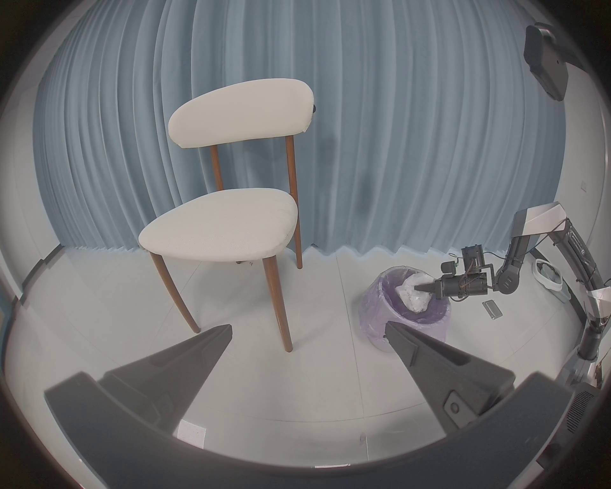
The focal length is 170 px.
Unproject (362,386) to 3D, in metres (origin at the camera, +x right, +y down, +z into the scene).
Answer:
(0.180, 0.443, 0.402)

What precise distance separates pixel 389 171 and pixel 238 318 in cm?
92.6

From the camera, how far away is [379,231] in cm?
89.9

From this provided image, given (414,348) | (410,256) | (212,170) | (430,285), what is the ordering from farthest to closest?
(410,256)
(212,170)
(430,285)
(414,348)

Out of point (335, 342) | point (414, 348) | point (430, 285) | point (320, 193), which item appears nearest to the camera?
point (414, 348)

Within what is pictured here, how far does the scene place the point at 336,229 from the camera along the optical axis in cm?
83.2

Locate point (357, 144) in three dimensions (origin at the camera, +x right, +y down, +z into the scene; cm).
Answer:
(22.8, -44.3, 63.8)

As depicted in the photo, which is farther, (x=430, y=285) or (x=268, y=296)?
(x=268, y=296)

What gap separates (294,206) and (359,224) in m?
0.538

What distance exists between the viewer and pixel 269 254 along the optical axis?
0.906ft

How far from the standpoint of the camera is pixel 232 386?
0.395 m

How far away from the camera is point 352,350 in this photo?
0.506m

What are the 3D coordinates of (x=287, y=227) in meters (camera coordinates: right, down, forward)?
(-0.035, -0.034, 0.321)

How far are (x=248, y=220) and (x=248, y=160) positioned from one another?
0.431 metres

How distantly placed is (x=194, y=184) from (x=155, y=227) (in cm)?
46.2

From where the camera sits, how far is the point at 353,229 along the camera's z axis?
893 mm

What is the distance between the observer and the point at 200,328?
54.9 centimetres

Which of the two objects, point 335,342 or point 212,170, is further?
point 212,170

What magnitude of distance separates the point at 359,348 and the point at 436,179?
0.881 meters

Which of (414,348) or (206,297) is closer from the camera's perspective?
(414,348)

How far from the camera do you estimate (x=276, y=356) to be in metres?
0.489

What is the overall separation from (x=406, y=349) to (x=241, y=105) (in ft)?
1.995

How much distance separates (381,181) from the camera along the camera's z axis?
65.8 centimetres
